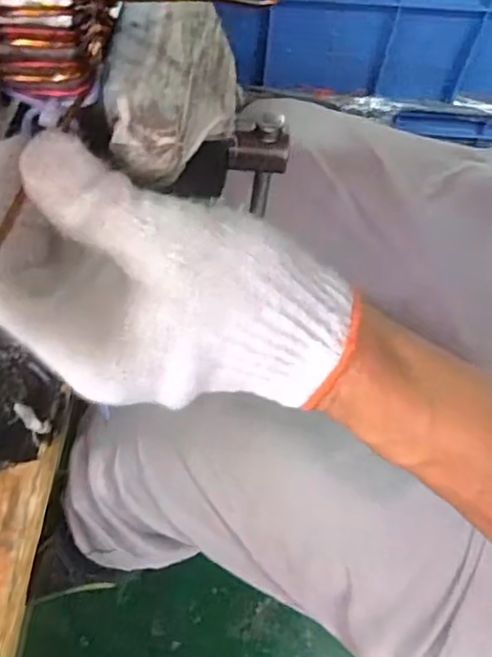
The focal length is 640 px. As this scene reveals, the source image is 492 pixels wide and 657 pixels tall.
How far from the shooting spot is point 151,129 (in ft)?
0.718

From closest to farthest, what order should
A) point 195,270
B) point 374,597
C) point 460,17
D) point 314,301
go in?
1. point 195,270
2. point 314,301
3. point 374,597
4. point 460,17

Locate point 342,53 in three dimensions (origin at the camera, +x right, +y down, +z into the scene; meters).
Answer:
(0.114, -0.327, 0.744)

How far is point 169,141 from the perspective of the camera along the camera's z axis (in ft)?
0.729

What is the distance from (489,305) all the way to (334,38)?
0.407 m

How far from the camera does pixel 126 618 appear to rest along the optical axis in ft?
3.195

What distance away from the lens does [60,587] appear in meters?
0.820

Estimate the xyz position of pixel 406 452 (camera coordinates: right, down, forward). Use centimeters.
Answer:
(6.1, 4.7, 25.3)

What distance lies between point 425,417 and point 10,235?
0.165m

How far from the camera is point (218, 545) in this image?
1.390 feet

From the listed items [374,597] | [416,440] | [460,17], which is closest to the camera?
[416,440]

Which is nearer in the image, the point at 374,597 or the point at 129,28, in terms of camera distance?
the point at 129,28

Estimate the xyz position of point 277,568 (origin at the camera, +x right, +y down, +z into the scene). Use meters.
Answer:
(0.019, 0.150, 0.419)

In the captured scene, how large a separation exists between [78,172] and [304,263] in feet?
0.278

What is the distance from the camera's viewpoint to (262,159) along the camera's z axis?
29.3 centimetres

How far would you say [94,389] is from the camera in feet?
0.731

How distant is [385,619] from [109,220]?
30.8cm

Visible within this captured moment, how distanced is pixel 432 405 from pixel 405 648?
21.9 cm

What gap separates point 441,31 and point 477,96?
0.356 feet

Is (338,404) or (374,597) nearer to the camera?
(338,404)

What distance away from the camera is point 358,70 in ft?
2.503

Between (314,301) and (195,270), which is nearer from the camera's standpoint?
(195,270)

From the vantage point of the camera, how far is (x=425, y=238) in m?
0.512
